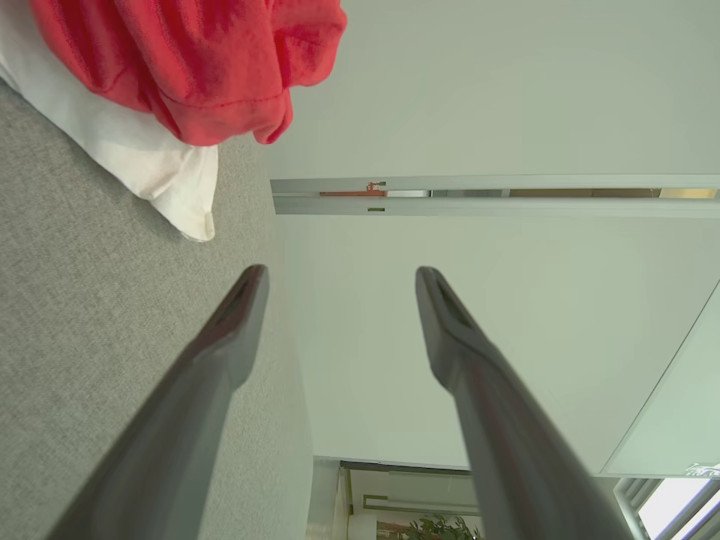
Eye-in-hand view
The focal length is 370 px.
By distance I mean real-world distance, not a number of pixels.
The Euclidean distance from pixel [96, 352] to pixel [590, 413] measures 1174 mm.
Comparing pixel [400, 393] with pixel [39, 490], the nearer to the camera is pixel [39, 490].
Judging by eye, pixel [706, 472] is 1211 mm from the camera.
